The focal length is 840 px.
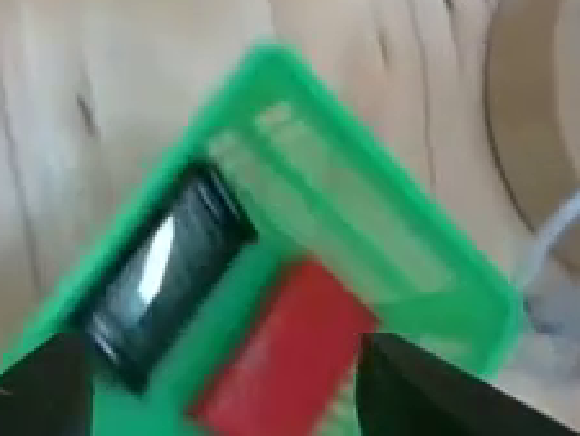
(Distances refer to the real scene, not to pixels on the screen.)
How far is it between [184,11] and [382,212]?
92mm

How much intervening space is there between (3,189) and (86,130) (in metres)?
0.032

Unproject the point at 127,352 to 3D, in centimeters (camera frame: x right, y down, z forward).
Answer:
(-4.4, 3.6, 22.3)

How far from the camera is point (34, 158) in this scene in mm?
236

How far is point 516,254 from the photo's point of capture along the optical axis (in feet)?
1.104

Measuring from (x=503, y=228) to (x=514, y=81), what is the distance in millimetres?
55

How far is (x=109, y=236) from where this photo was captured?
18.9 centimetres

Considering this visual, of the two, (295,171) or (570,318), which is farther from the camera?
(570,318)

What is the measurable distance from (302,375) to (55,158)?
0.098m

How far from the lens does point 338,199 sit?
248 mm

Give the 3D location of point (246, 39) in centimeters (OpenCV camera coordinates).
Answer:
(-1.6, -5.9, 28.1)

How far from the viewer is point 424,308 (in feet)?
0.862

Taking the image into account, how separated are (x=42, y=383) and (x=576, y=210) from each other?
0.830ft

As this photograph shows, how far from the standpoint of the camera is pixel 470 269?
247 millimetres

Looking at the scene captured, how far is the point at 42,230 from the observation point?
0.235 meters

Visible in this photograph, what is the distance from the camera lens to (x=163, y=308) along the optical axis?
0.752 ft

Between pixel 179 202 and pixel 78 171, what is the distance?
0.118ft

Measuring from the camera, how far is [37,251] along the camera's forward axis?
0.767 feet

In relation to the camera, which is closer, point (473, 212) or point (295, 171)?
point (295, 171)

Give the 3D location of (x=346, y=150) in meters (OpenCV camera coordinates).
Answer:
(0.014, -0.018, 0.231)
